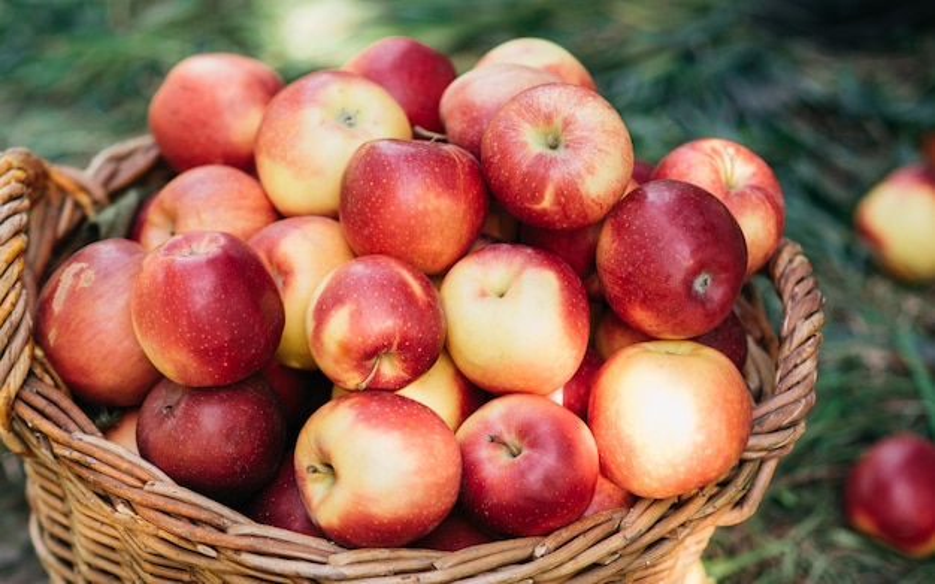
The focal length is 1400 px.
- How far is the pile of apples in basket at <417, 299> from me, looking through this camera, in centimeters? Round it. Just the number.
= 62
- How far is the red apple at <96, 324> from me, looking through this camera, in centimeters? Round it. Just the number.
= 66
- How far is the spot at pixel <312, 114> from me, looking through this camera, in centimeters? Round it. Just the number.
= 70
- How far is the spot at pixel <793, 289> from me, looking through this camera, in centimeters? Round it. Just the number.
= 70
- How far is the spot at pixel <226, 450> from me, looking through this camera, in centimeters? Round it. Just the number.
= 62
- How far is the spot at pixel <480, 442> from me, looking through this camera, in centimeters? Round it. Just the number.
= 62
